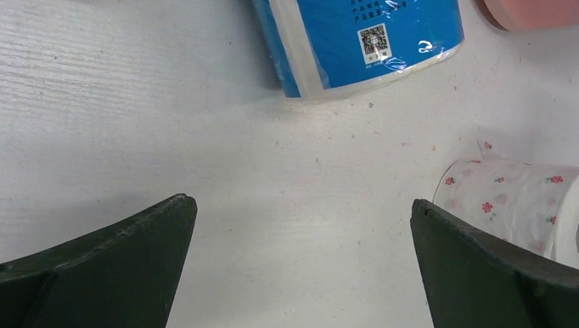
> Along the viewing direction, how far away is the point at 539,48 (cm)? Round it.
45 cm
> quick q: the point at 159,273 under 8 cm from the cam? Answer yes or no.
no
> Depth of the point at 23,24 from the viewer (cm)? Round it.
18 cm
